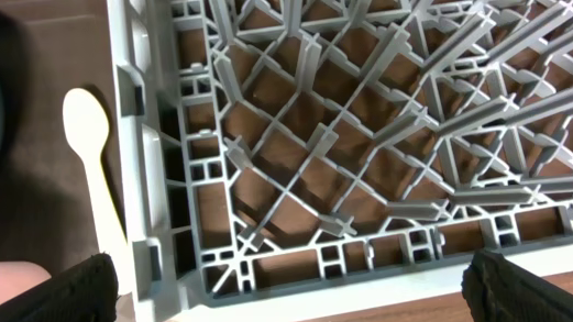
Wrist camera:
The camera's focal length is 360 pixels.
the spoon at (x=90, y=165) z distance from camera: 0.272 m
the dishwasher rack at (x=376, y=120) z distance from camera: 0.294 m
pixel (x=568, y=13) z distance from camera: 0.230 m
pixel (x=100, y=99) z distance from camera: 0.288 m
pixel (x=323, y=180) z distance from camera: 0.284 m
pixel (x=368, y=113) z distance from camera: 0.293 m
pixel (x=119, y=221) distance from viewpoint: 0.267 m
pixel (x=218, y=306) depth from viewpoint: 0.246 m
